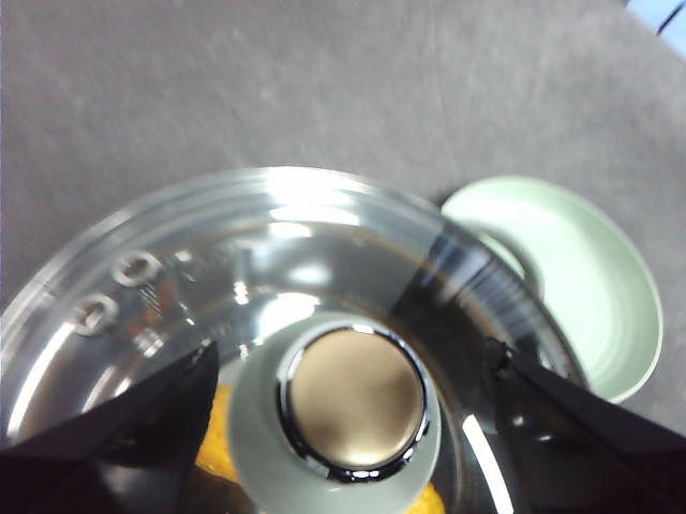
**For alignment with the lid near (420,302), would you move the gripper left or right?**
right

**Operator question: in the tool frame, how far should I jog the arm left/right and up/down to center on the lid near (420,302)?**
0.037 meters right and 0.040 meters down

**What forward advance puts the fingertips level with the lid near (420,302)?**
0.117 meters

